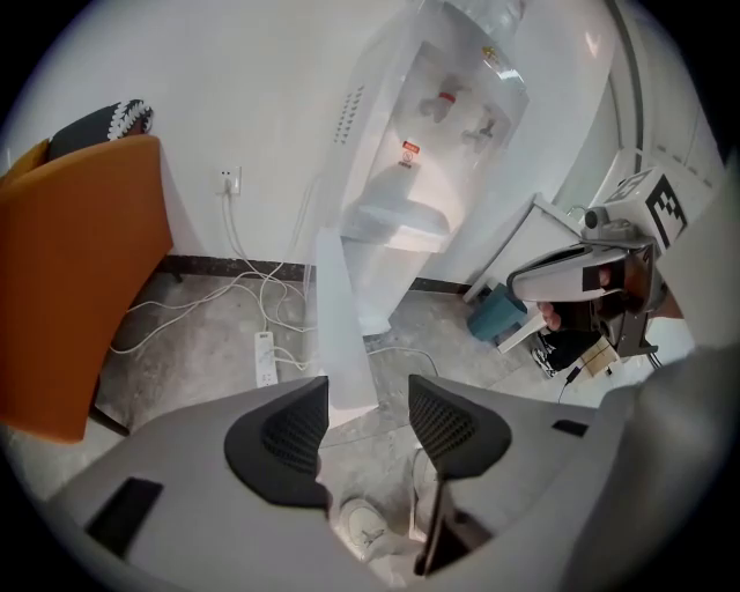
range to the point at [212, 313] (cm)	47
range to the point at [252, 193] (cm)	43
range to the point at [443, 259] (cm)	87
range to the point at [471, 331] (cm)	91
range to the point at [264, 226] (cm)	51
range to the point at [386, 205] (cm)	31
